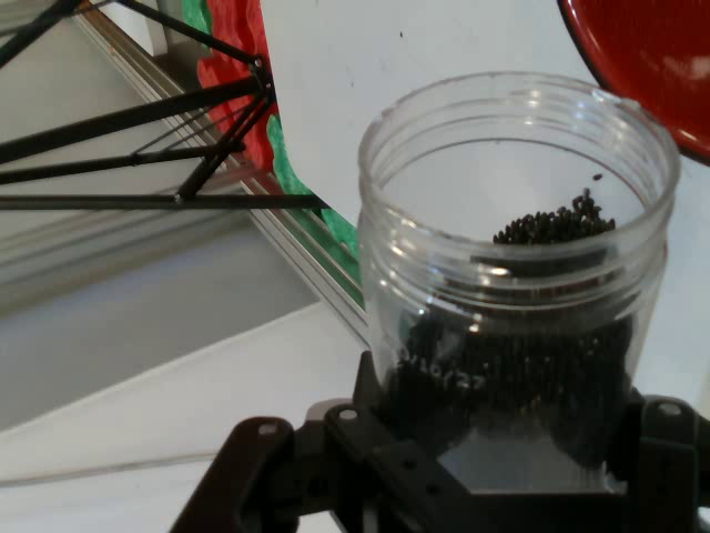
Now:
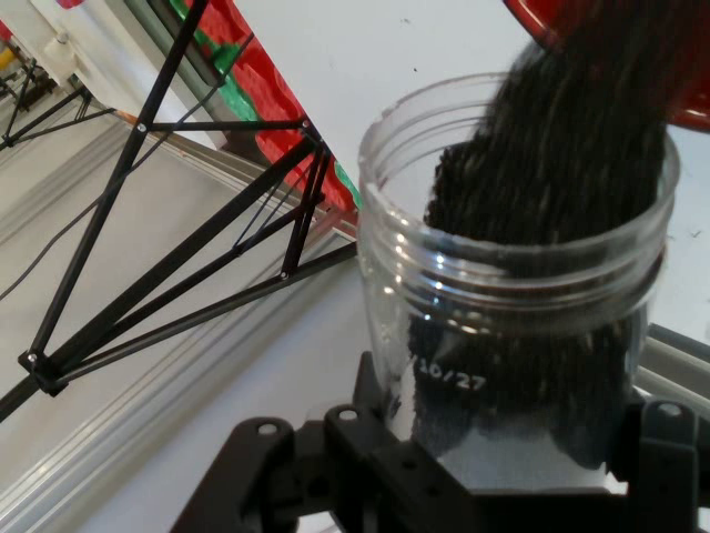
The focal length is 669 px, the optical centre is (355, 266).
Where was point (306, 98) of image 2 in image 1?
[275, 31]
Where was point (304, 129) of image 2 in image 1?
[255, 68]
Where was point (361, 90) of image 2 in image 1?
[336, 42]
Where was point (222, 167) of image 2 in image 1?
[148, 78]
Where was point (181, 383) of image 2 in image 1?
[15, 269]
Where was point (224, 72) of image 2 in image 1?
out of view
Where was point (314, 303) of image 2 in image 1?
[190, 246]
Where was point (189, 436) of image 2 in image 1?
[1, 326]
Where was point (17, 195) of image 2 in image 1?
out of view
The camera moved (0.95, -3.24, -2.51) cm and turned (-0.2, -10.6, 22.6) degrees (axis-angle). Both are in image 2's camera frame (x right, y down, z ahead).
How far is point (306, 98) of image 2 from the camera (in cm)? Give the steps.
Same point in image 1: (275, 31)
Lens distortion: small
Corrected for the turn = (275, 31) rotated by (0.2, 10.6, -22.6) degrees = (313, 57)
Shift in y = 57 - 98 = -41 px
Pixels from centre = 57 - 266 = -209 px
Depth = (focal length · move down - pixels from centre · move ahead) / shift = (669 · (-3.24) - (-209) · (-2.51)) / (-41) = (-2167.56 - 524.59) / (-41) = -2692.15 / (-41) = 65.7 cm
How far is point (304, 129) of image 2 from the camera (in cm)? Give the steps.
Same point in image 1: (255, 68)
Lens distortion: small
Corrected for the turn = (255, 68) rotated by (0.2, 10.6, -22.6) degrees = (309, 98)
Shift in y = 98 - 129 = -31 px
Pixels from centre = 98 - 266 = -168 px
Depth = (focal length · move down - pixels from centre · move ahead) / shift = (669 · (-3.24) - (-168) · (-2.51)) / (-31) = (-2167.56 - 421.68) / (-31) = -2589.24 / (-31) = 83.5 cm
